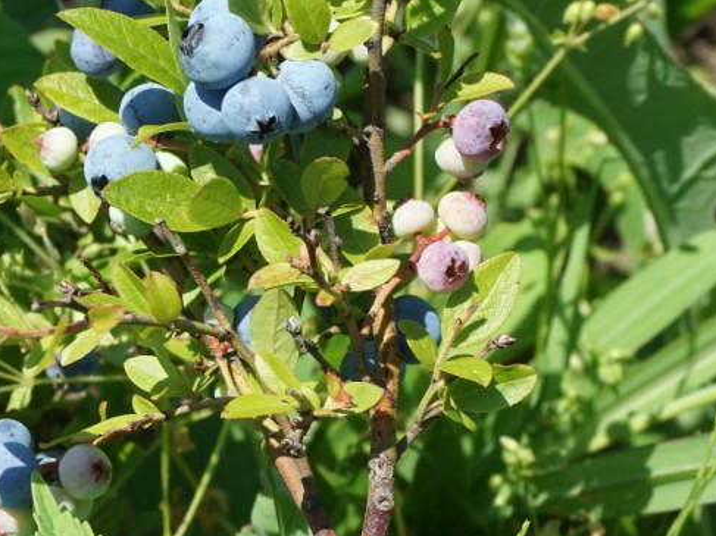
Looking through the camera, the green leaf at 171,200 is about 29.0 cm away.
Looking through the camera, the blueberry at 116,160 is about 29.3 cm away.
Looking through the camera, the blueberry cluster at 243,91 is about 27.6 cm away.
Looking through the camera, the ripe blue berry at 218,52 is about 27.6 cm away.
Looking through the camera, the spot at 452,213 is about 29.8 cm away.
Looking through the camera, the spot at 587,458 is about 39.0 cm away.
